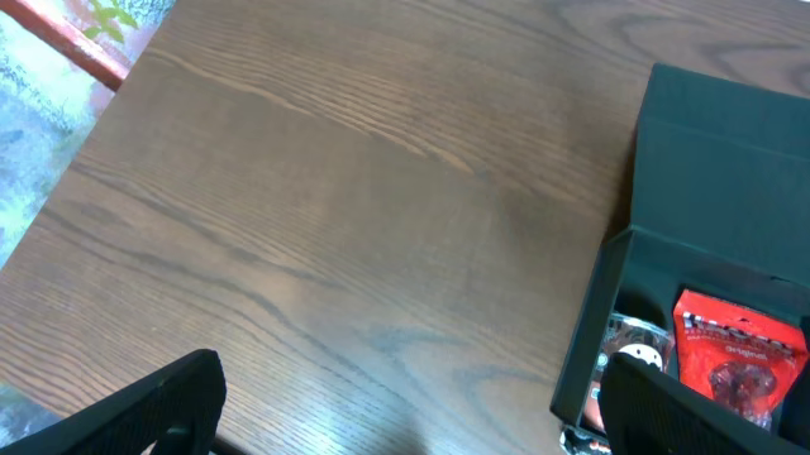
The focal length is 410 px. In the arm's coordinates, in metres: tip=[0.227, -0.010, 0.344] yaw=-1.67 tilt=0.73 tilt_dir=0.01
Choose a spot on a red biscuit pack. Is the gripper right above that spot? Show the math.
Red biscuit pack: at (741, 349)
Spot straight below the gripper: (437, 348)
Offset right in the picture ≈ 0.275 m
Offset up in the picture ≈ 0.002 m
Picture right, in the arm's axes = (cos(yaw), sin(yaw)) = (cos(-1.67), sin(-1.67)) = (-0.099, -0.995)
Picture up, in the arm's axes = (-sin(yaw), cos(yaw)) = (0.995, -0.099)
Move = offset right × picture right + offset up × picture up = 0.275 × (-0.099, -0.995) + 0.002 × (0.995, -0.099) = (-0.025, -0.274) m
Goal = tip + move = (0.227, -0.010) + (-0.025, -0.274) = (0.202, -0.284) m
Length of the move = √((-0.025)² + (-0.274)²) = 0.275 m
Lined up (within 0.02 m)? 0.275 ≥ 0.02, so no
